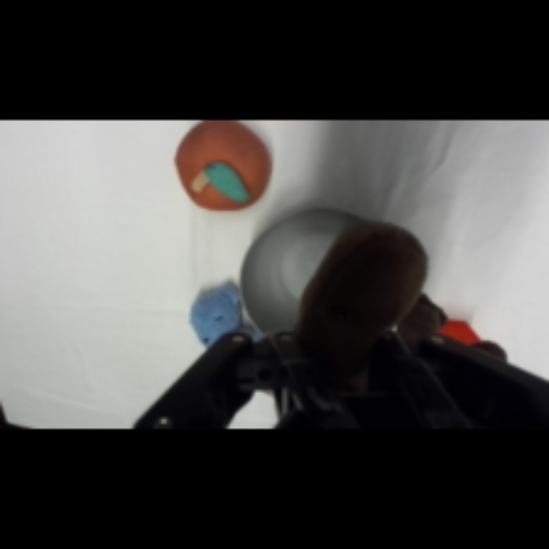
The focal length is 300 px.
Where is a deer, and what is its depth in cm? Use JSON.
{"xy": [363, 292], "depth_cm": 10.6}
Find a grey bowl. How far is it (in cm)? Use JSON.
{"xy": [280, 263], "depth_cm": 36.6}
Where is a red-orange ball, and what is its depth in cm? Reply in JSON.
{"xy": [221, 165], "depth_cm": 27.8}
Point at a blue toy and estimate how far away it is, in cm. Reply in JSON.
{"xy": [216, 312], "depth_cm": 36.9}
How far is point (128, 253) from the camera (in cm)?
40.6
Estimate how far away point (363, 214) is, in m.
0.337
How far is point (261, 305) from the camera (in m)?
0.361
